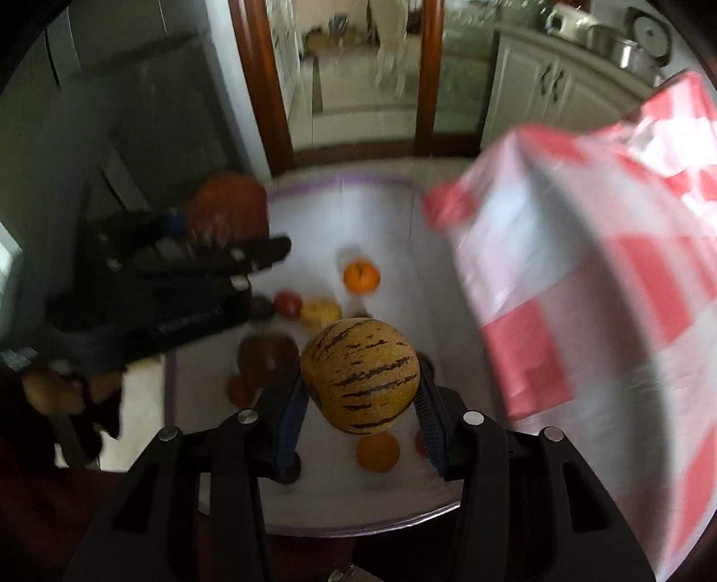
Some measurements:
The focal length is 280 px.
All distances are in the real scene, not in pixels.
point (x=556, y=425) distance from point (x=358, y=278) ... 25.1 cm
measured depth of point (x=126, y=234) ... 11.4 cm
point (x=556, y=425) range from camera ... 10.0 cm
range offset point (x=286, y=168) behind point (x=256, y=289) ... 89.7 cm
